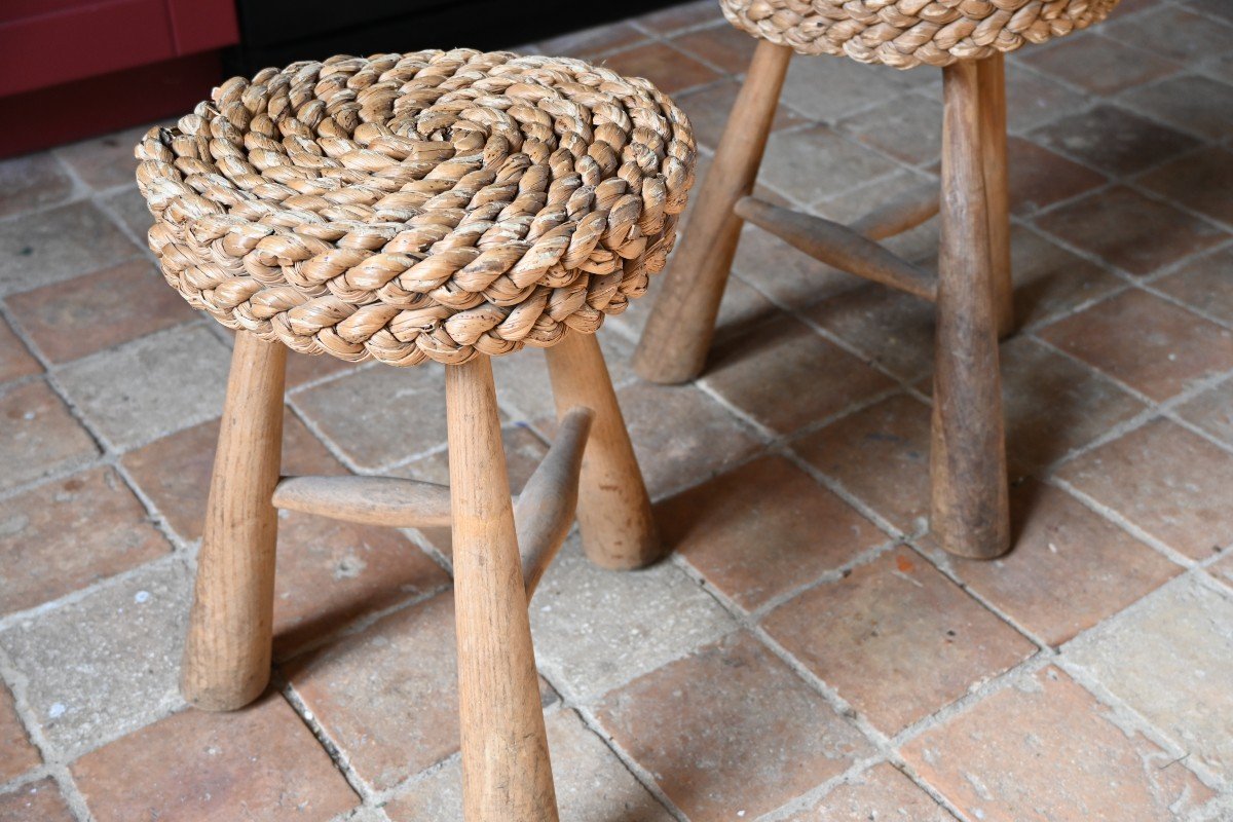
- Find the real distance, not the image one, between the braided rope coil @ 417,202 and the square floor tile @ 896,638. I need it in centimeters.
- Roughly 58.1 cm in a straight line.
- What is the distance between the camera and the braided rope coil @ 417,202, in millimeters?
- About 1266 mm from the camera.
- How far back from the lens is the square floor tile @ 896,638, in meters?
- 1.623 m, roughly.
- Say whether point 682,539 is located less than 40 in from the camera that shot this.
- no
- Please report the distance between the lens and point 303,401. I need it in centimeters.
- Roughly 189.2 cm from the viewpoint.
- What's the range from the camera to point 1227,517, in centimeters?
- About 174.4 cm.
